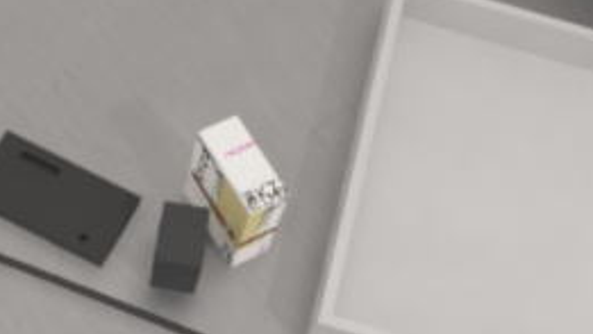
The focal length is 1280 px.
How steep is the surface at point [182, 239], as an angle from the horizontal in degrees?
roughly 0°
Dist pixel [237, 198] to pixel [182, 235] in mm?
roughly 42 millimeters
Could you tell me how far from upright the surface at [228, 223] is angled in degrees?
roughly 0°
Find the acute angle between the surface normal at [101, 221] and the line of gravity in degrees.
roughly 0°
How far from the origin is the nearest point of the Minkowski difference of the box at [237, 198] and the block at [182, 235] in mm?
roughly 5 millimeters
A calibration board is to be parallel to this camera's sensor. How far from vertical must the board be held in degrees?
roughly 58°
